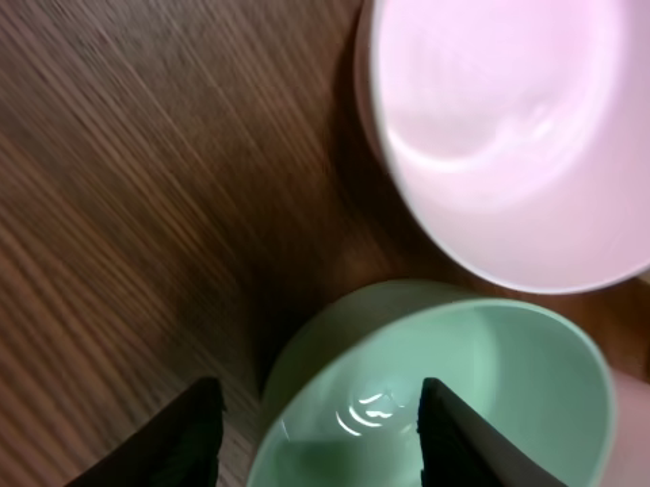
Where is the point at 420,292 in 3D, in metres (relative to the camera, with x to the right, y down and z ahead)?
(0.032, 0.016, 0.146)

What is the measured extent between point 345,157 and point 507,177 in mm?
57

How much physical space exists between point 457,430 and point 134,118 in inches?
4.41

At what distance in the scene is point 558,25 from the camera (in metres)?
0.14

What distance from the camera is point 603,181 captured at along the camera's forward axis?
0.455ft

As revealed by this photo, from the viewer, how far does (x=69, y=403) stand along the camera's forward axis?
143 millimetres

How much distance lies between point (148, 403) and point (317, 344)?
2.54 inches

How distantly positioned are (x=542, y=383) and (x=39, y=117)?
0.18 metres

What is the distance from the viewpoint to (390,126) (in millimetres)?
140

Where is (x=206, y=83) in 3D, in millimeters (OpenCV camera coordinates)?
(-34, -46, 125)

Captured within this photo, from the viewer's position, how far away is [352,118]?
0.14m

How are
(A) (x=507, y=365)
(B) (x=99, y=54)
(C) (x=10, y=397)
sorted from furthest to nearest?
(A) (x=507, y=365)
(C) (x=10, y=397)
(B) (x=99, y=54)

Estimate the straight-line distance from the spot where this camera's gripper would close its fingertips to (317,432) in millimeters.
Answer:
85

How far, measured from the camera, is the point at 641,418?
15.6 cm

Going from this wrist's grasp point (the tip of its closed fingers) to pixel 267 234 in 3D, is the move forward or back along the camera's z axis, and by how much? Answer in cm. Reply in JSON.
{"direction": "forward", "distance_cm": 4.7}

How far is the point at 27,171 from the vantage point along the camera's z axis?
12.0 cm

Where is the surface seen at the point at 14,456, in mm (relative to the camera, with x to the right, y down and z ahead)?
(-103, 71, 143)

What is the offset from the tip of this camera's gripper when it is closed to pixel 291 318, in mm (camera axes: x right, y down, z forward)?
(-10, -8, 58)

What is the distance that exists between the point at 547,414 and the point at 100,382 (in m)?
0.15

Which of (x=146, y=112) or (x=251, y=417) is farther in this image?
(x=251, y=417)

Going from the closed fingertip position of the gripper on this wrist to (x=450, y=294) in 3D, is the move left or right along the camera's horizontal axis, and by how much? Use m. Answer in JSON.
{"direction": "right", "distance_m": 0.043}

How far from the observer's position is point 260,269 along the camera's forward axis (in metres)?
0.14

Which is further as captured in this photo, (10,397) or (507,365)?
(507,365)

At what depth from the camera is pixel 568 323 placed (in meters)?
0.12

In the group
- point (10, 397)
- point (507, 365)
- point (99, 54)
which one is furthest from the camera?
point (507, 365)

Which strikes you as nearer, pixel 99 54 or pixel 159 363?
pixel 99 54

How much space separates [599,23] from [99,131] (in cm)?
16.1
